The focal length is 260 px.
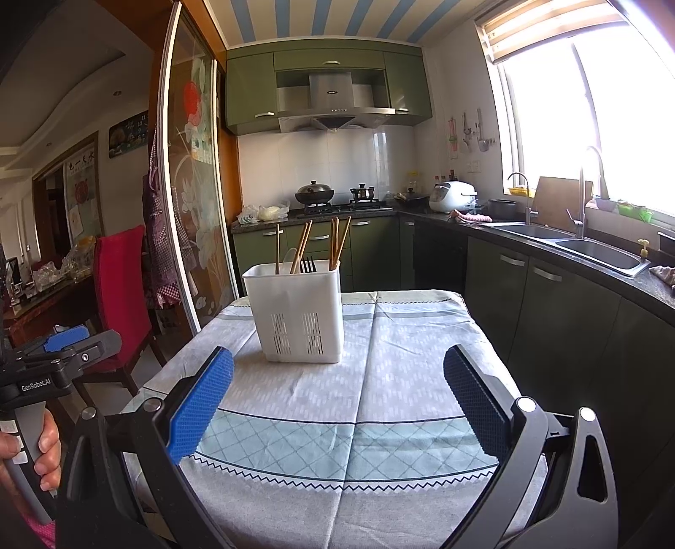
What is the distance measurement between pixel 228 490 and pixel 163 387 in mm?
243

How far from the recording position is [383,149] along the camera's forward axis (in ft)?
7.466

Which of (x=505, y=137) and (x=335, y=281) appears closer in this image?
(x=335, y=281)

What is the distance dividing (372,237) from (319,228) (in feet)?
1.332

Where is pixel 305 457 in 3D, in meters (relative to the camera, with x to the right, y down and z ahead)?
(-0.034, 0.201, 0.242)

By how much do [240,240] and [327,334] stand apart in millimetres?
1628

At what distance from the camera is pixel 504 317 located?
2.931 ft

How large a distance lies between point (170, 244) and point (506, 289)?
137.4 cm

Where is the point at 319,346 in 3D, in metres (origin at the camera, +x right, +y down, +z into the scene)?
(-0.024, 0.105, 0.399)

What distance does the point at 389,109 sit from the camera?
5.633 ft

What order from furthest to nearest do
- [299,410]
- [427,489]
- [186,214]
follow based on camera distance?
[186,214], [299,410], [427,489]

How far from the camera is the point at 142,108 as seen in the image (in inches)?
67.61

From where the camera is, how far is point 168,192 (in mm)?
860

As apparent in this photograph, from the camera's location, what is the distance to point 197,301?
3.686ft

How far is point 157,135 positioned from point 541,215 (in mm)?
1864

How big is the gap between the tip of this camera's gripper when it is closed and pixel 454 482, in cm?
21.6

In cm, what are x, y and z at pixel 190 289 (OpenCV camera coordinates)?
(-71.8, 5.1, 115.2)

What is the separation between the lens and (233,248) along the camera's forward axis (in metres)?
1.842

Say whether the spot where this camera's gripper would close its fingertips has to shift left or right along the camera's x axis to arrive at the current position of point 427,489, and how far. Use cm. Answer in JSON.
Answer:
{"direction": "right", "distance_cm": 9.1}

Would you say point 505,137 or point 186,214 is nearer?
point 186,214

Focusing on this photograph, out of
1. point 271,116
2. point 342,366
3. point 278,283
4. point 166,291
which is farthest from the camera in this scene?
point 271,116

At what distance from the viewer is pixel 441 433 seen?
0.817ft

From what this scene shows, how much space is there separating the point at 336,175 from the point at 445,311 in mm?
2047

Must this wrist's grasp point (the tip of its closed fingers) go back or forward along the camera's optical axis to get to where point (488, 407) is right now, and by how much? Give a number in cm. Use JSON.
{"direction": "back", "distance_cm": 6.1}

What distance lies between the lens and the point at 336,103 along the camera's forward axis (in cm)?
180.7

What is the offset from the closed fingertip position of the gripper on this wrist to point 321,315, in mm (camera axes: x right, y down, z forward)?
(-21, 16, 247)

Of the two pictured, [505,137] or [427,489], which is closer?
[427,489]
